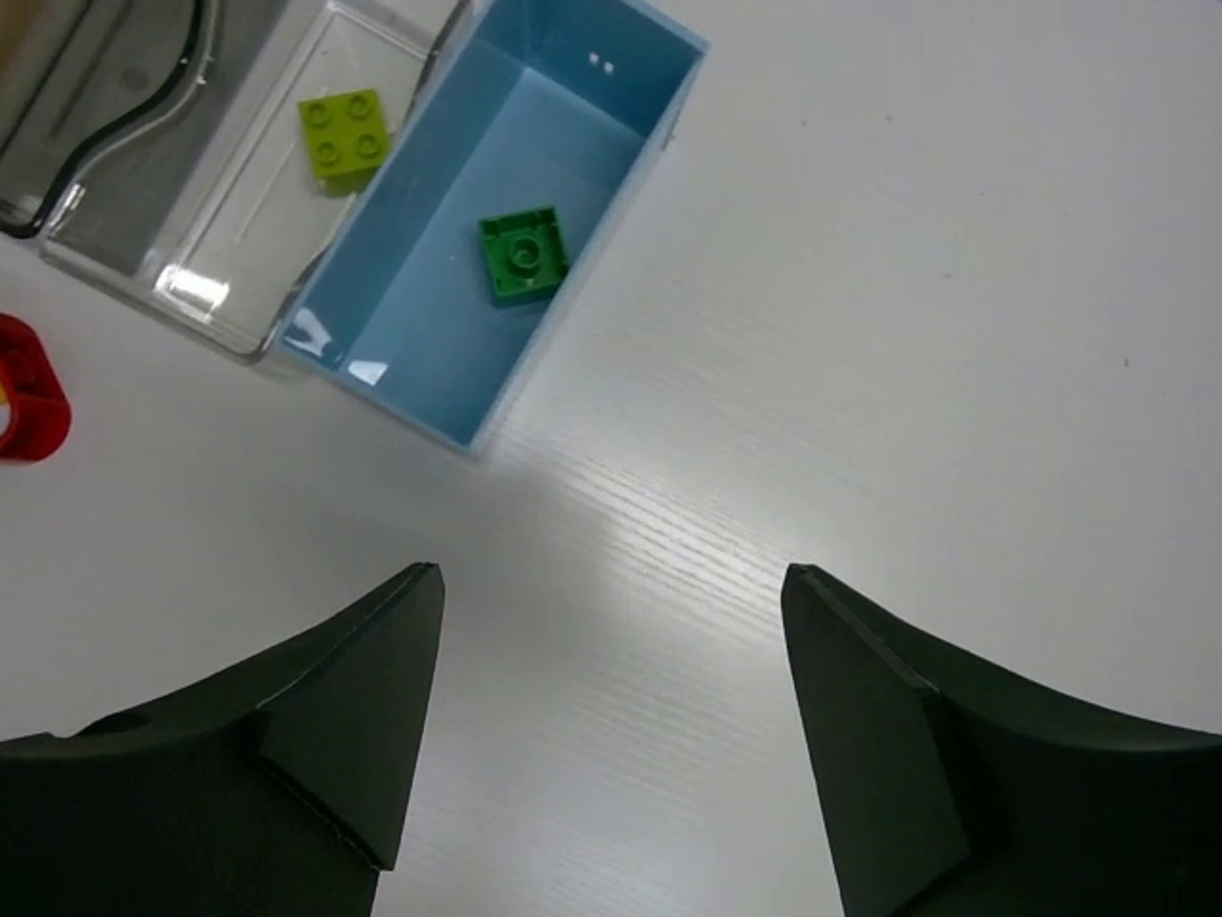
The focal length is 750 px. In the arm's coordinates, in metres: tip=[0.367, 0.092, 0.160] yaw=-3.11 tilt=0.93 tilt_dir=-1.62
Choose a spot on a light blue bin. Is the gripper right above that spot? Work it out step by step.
Light blue bin: pixel (554, 106)
Spot straight below the gripper: (569, 547)
Gap right in the picture ~ -0.008 m
Gap up in the picture ~ 0.191 m
Picture right, in the arm's axes = (cos(yaw), sin(yaw)) = (cos(-3.11), sin(-3.11)) = (-1.000, -0.032)
Picture up, in the arm's axes = (-sin(yaw), cos(yaw)) = (0.032, -1.000)
Move = gap right * picture right + gap up * picture up = -0.008 * (-1.000, -0.032) + 0.191 * (0.032, -1.000) = (0.014, -0.191) m
Target = tip + move = (0.367, 0.092) + (0.014, -0.191) = (0.381, -0.099) m
Distance to move = sqrt(0.014**2 + (-0.191)**2) = 0.192 m
Lined up (within 0.02 m)? 0.192 >= 0.02, so no
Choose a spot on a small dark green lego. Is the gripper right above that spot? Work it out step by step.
Small dark green lego: pixel (524, 243)
Spot straight below the gripper: (569, 547)
Gap right in the picture ~ -0.020 m
Gap up in the picture ~ 0.124 m
Picture right, in the arm's axes = (cos(yaw), sin(yaw)) = (cos(-3.11), sin(-3.11)) = (-1.000, -0.032)
Picture up, in the arm's axes = (-sin(yaw), cos(yaw)) = (0.032, -1.000)
Move = gap right * picture right + gap up * picture up = -0.020 * (-1.000, -0.032) + 0.124 * (0.032, -1.000) = (0.024, -0.123) m
Target = tip + move = (0.367, 0.092) + (0.024, -0.123) = (0.391, -0.031) m
Distance to move = sqrt(0.024**2 + (-0.123)**2) = 0.125 m
Lined up (within 0.02 m)? 0.125 >= 0.02, so no
